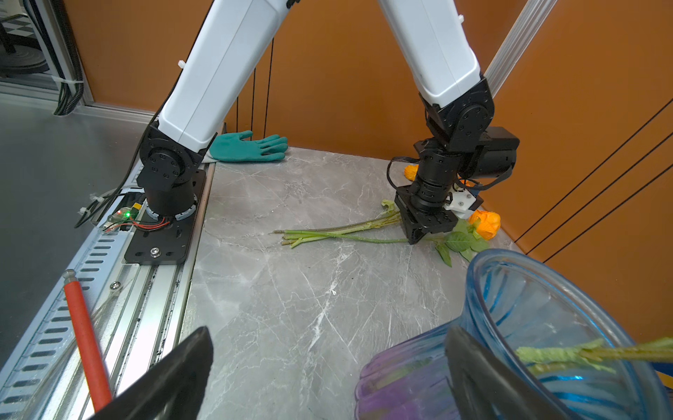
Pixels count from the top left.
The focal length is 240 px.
Compute the depth of the vase at (545,342) in camera coordinates.
Answer: around 160 millimetres
Compute the depth of the spot at pixel (414,194) in camera coordinates.
Answer: around 394 millimetres
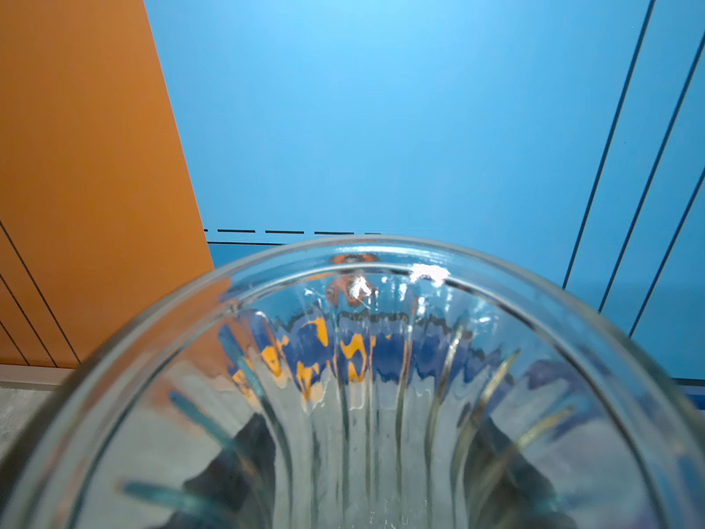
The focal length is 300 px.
Compute the depth of the spot at pixel (65,398) in camera coordinates.
Answer: around 78 millimetres
Compute the depth of the spot at pixel (652,329) in camera coordinates.
Answer: around 270 millimetres
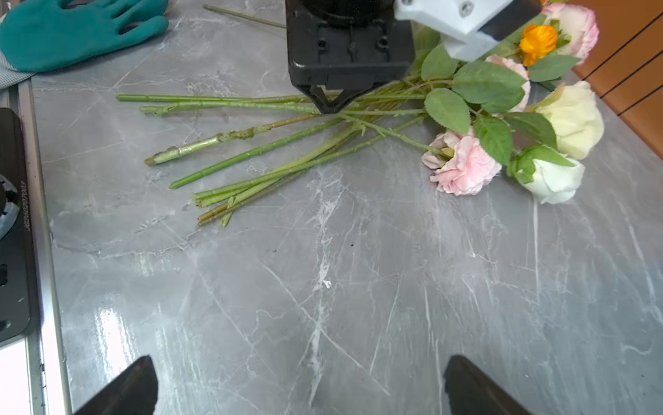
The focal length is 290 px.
Compute the depth of the counter at (345,289) in camera coordinates.
Answer: around 263 millimetres
Compute the depth of the flowers at (447,109) in camera coordinates.
Answer: around 310 millimetres
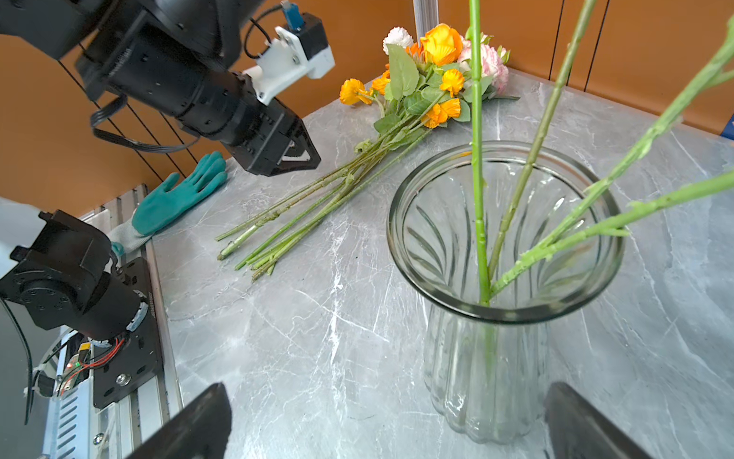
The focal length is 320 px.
Compute the depth of the green glove at (178,197) in camera coordinates.
Answer: around 578 millimetres
Compute the depth of the spot at pixel (167,60) in camera coordinates.
Answer: around 238 millimetres
